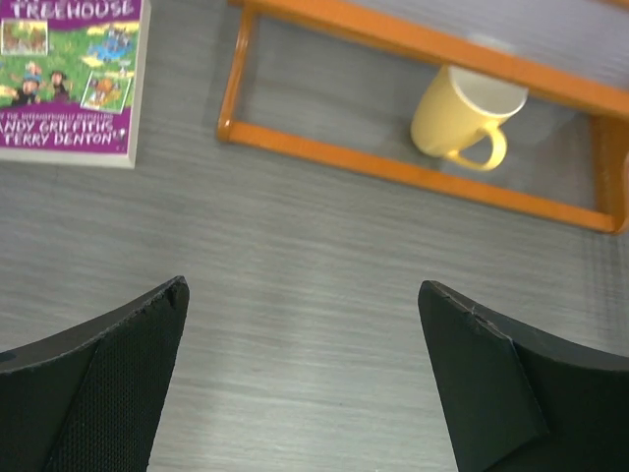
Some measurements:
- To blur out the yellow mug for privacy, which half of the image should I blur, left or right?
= right
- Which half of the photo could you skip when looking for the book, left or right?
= right
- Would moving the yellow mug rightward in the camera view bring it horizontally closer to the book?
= no
